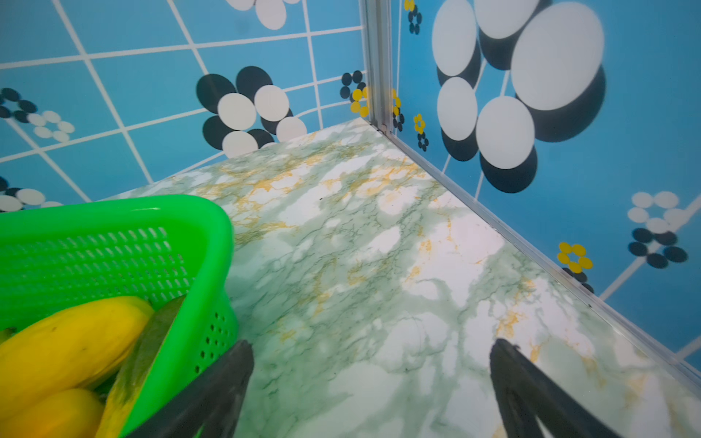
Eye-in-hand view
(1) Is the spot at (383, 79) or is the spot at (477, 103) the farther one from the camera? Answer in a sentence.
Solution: Between the spot at (383, 79) and the spot at (477, 103), the one lying at greater depth is the spot at (383, 79).
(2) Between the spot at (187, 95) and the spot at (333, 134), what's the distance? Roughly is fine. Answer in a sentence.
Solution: The direct distance between the spot at (187, 95) and the spot at (333, 134) works out to 22 cm.
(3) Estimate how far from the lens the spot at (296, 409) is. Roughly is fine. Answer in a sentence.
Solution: Along the camera's viewing axis, the spot at (296, 409) is 16 cm out.
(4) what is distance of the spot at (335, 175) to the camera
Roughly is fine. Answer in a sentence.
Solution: The camera sees the spot at (335, 175) at a depth of 34 cm.
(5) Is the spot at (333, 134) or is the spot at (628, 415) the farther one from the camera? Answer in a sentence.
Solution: Between the spot at (333, 134) and the spot at (628, 415), the one lying at greater depth is the spot at (333, 134).
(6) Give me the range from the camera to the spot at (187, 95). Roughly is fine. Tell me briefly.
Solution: The depth at the spot at (187, 95) is 36 cm.
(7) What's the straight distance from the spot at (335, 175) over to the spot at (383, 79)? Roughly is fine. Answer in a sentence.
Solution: In the real scene, the spot at (335, 175) and the spot at (383, 79) are separated by 21 cm, point to point.
